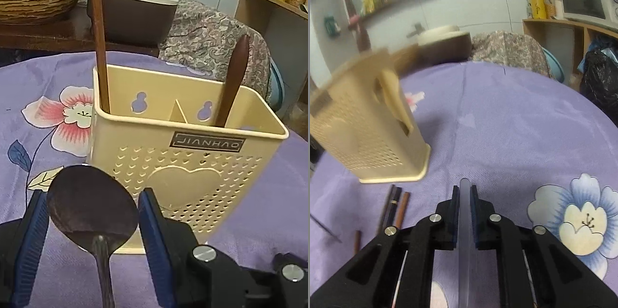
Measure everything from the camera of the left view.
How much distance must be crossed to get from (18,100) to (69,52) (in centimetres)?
33.5

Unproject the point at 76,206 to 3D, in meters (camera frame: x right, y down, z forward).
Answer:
(-0.031, 0.022, 0.119)

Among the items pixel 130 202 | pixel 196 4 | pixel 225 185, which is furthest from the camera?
pixel 196 4

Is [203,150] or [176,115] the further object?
[176,115]

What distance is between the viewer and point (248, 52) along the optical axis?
0.228 m

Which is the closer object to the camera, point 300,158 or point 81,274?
point 81,274

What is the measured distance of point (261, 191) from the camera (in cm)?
39.8

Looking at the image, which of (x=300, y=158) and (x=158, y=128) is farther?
(x=300, y=158)

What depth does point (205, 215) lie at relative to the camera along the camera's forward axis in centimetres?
25.9

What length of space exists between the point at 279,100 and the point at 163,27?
0.645m

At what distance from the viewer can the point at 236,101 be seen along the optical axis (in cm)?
26.1

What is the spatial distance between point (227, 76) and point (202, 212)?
0.376ft

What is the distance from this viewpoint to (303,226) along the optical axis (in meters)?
0.365

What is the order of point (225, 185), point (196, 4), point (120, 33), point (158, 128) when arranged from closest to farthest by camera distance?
point (158, 128)
point (225, 185)
point (120, 33)
point (196, 4)

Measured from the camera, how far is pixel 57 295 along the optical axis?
0.224m

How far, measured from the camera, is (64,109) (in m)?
0.424

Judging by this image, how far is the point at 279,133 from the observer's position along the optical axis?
0.217 meters

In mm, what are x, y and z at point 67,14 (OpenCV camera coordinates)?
(-257, -430, 830)

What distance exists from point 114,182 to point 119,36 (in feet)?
2.131

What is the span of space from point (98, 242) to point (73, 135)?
0.938ft

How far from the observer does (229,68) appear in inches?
9.32

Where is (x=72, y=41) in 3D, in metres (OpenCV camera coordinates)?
(-0.192, -0.272, 0.678)

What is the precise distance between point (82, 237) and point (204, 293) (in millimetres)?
59
